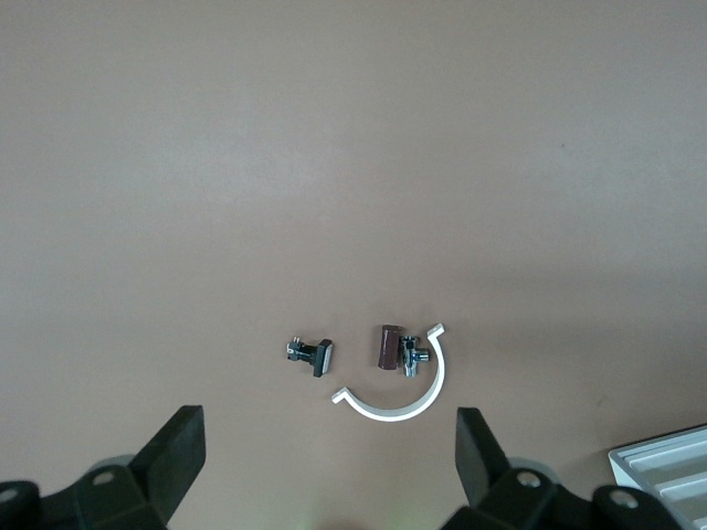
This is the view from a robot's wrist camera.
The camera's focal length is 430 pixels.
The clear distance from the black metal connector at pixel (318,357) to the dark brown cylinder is 7 cm.
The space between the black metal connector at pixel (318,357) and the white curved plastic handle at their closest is 4 cm.
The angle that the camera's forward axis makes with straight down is 8°.
